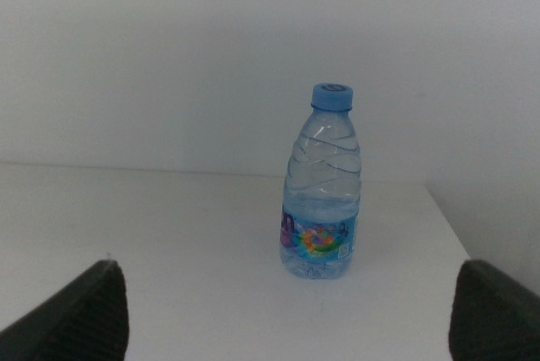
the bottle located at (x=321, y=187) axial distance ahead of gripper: 30.1 centimeters.
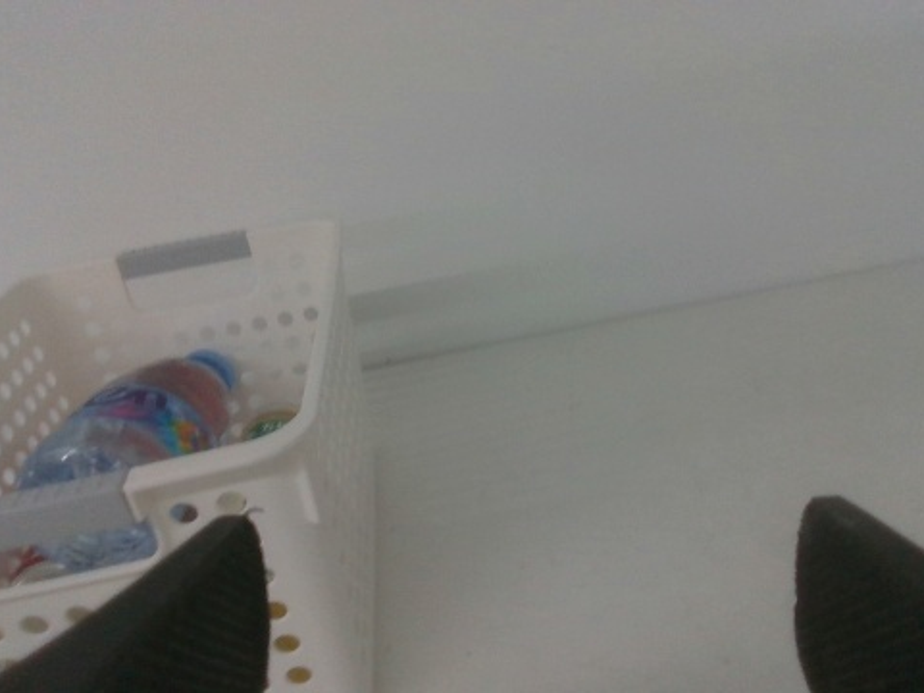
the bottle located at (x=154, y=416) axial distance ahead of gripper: 25.2 centimeters.
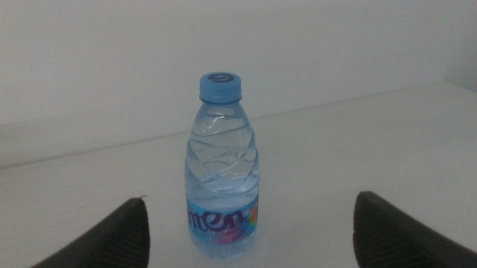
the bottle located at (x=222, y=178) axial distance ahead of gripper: 12.1 centimeters.
